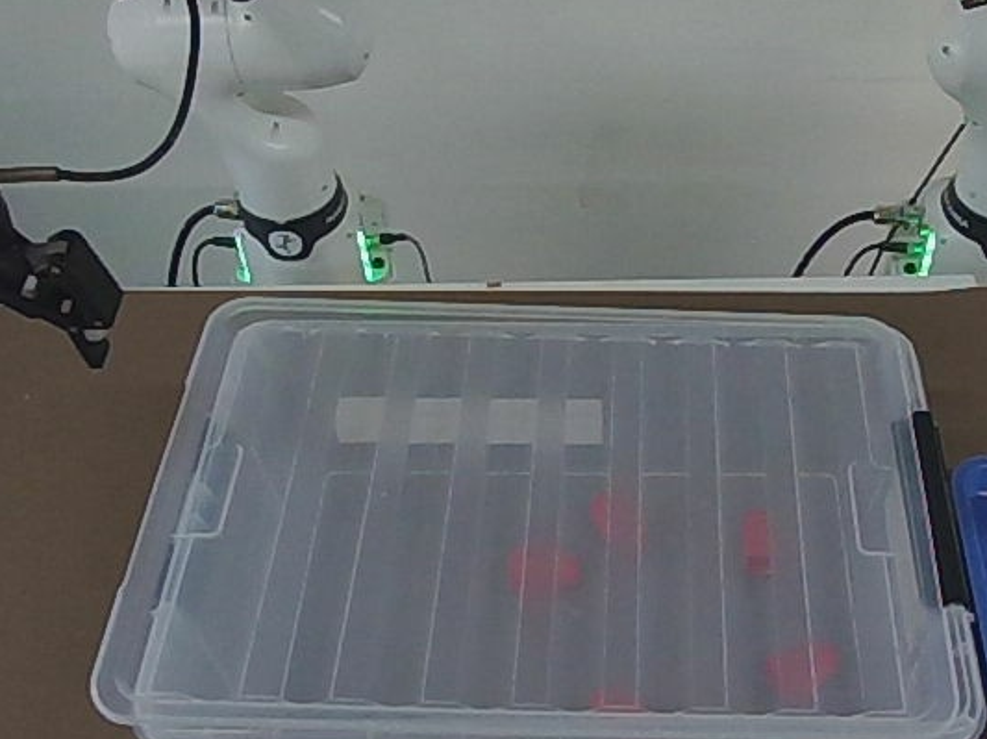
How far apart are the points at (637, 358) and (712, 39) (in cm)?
94.2
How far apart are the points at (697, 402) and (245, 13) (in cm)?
58.4
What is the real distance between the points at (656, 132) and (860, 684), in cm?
127.6
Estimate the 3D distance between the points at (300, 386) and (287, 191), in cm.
40.9
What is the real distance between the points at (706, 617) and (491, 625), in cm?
15.2
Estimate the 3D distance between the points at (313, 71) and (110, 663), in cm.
63.9
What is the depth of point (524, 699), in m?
0.768
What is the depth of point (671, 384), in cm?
94.0
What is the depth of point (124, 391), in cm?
114.7
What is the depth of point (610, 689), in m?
0.775
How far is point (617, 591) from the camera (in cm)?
82.1
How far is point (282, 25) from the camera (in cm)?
107.6
